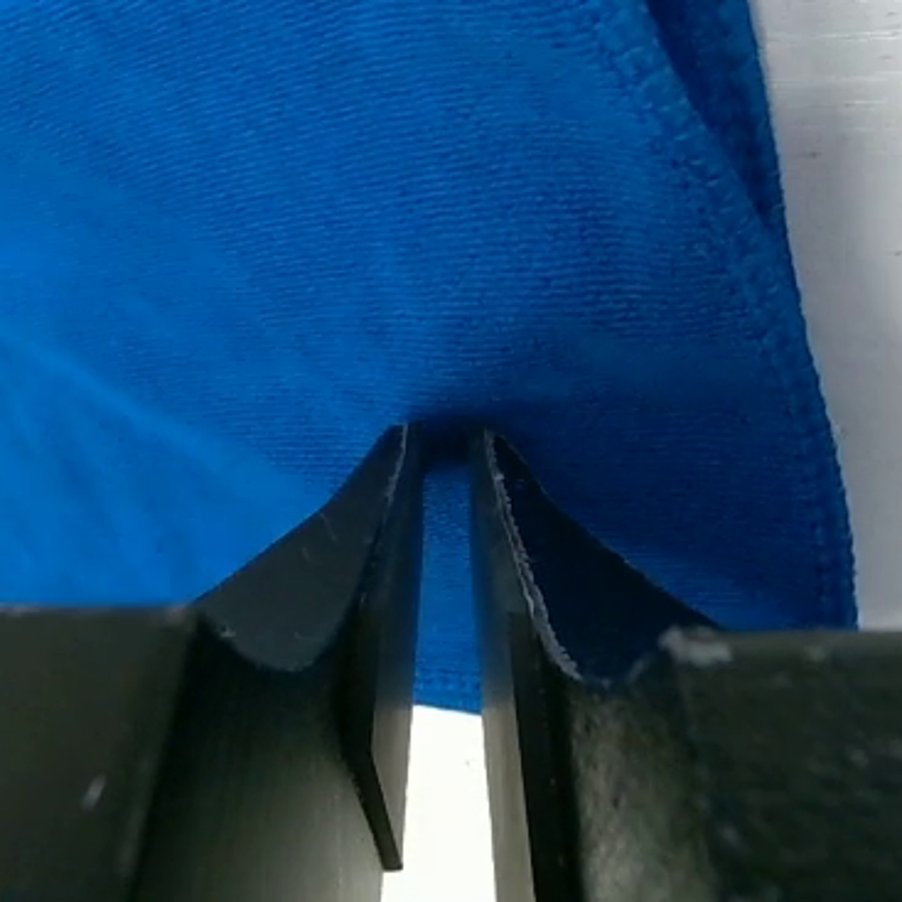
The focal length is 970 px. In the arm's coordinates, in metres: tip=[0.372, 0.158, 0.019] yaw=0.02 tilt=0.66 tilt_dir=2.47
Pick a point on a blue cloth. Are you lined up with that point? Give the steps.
Blue cloth: pixel (369, 131)
Going straight down, the gripper lands at: (447, 444)
Error right in the picture ≈ -0.011 m
Error up in the picture ≈ 0.048 m
Picture right, in the arm's axes = (cos(yaw), sin(yaw)) = (cos(0.02), sin(0.02)) = (1.000, 0.020)
Picture up, in the arm's axes = (-sin(yaw), cos(yaw)) = (-0.020, 1.000)
Move = error right × picture right + error up × picture up = -0.011 × (1.000, 0.020) + 0.048 × (-0.020, 1.000) = (-0.012, 0.048) m
Target = tip + move = (0.372, 0.158) + (-0.012, 0.048) = (0.360, 0.206) m
Distance to move = √((-0.012)² + 0.048²) = 0.049 m
Lined up (within 0.02 m)? 0.049 ≥ 0.02, so no
